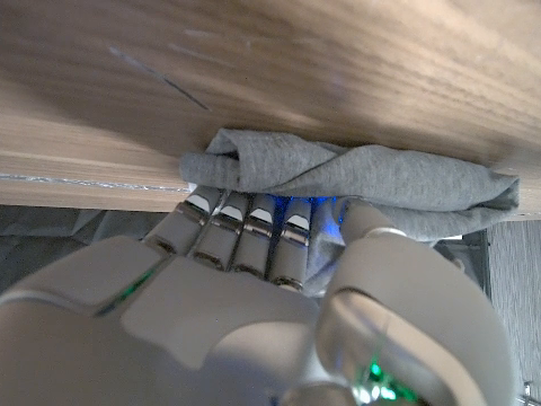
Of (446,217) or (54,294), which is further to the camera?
(446,217)

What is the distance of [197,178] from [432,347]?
0.318 feet

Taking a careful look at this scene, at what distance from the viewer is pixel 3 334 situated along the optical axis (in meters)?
0.047

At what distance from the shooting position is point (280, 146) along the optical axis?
0.102 metres

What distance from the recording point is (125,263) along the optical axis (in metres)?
0.066

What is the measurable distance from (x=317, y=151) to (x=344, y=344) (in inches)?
2.90

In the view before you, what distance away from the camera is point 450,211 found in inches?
5.92

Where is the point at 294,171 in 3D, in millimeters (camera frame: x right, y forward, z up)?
(10, 105, 12)

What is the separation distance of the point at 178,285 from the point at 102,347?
0.019 meters

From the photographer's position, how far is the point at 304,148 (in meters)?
0.105

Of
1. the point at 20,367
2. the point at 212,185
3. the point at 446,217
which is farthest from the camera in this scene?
the point at 446,217

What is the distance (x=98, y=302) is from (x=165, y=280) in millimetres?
14

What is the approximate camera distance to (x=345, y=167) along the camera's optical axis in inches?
4.34

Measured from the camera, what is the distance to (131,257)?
0.068 m

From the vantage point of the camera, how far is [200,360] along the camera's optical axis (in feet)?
0.175

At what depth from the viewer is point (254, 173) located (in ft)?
0.333

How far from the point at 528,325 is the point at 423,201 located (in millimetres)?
1922

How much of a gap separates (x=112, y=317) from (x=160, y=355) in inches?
0.54

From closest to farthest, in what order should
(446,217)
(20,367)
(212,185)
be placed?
(20,367) < (212,185) < (446,217)

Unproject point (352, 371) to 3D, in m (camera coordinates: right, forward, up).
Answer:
(0.017, 0.051, -0.032)

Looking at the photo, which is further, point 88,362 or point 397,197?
point 397,197

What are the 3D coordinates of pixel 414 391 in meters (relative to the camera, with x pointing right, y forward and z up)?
(0.028, 0.048, -0.034)

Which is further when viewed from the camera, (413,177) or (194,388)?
(413,177)
